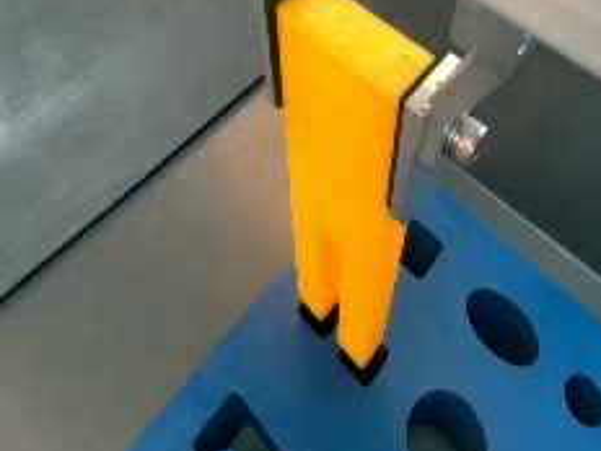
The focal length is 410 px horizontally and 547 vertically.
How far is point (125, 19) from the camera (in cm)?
35.3
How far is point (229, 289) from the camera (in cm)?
30.9
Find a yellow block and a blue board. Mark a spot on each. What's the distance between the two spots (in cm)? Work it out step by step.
Yellow block: at (345, 174), depth: about 14.4 cm
Blue board: at (286, 421), depth: about 21.8 cm
Gap in the image plane: about 9.8 cm
Depth gap = 21.8 - 14.4 = 7.4 cm
Distance = sqrt(gap in the image plane^2 + depth gap^2) = sqrt(9.8^2 + 7.4^2) = 12.3 cm
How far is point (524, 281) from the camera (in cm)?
25.7
